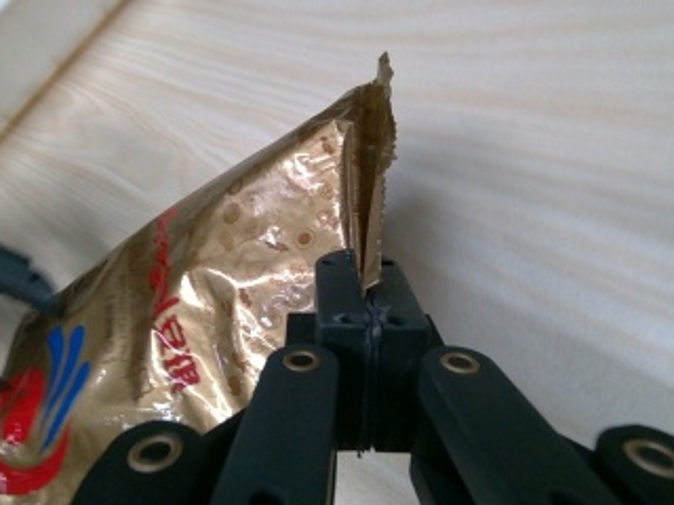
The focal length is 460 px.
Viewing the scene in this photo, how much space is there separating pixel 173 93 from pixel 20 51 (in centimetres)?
12.1

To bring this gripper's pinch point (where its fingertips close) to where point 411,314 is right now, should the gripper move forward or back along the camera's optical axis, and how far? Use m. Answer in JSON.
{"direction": "back", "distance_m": 0.034}

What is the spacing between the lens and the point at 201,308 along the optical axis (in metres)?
0.121

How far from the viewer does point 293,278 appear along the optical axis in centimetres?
11.4

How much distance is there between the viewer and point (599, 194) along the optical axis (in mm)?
144

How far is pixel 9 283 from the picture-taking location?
0.154 metres

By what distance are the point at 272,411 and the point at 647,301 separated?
0.112 m

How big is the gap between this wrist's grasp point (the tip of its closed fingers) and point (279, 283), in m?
0.016

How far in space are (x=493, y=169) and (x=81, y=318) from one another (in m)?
0.153

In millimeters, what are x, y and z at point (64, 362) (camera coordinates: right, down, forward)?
(-94, 38, 151)

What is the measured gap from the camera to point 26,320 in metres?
0.174

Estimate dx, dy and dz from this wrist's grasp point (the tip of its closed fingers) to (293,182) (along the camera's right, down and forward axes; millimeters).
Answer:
(-13, -25, 6)

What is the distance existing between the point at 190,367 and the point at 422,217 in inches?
3.56

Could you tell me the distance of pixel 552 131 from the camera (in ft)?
0.520

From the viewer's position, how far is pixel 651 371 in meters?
0.119

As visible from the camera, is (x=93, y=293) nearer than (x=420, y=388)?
No

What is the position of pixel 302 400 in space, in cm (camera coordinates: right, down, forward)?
(-0.5, 2.0, 6.2)

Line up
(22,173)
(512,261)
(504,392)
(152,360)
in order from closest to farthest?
(504,392)
(152,360)
(512,261)
(22,173)

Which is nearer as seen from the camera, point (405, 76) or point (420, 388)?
point (420, 388)

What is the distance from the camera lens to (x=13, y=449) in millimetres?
144

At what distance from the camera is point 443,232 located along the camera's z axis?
6.09 inches

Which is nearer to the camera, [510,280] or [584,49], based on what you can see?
[510,280]

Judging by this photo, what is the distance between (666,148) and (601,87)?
31mm

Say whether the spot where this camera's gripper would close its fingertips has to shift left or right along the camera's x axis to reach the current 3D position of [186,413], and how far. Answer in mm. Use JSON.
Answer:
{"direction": "left", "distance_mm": 39}

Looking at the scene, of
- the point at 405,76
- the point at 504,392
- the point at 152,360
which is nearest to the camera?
the point at 504,392

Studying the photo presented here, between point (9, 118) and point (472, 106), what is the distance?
0.295 meters

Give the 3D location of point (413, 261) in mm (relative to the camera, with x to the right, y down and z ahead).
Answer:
(25, 3, 154)
